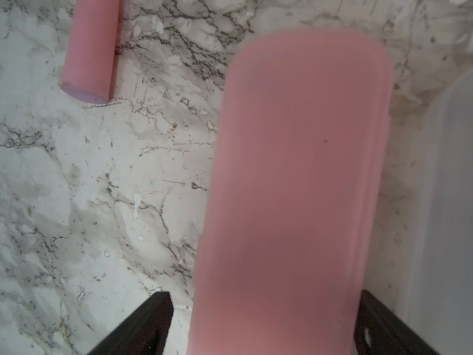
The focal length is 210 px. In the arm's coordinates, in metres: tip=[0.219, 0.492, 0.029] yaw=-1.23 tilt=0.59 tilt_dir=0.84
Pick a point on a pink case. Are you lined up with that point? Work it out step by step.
Pink case: at (93, 33)
Going straight down, the gripper lands at: (260, 298)
Offset right in the picture: about -0.108 m
Offset up in the picture: about 0.141 m
Picture right, in the arm's axes = (cos(yaw), sin(yaw)) = (cos(-1.23), sin(-1.23)) = (0.334, -0.942)
Picture up, in the arm's axes = (-sin(yaw), cos(yaw)) = (0.942, 0.334)
Move = offset right * picture right + offset up * picture up = -0.108 * (0.334, -0.942) + 0.141 * (0.942, 0.334) = (0.097, 0.149) m
New position = tip + move = (0.219, 0.492) + (0.097, 0.149) = (0.316, 0.641) m
Length of the move = sqrt(0.097^2 + 0.149^2) = 0.178 m
Lined up (within 0.02 m)? 0.178 >= 0.02, so no
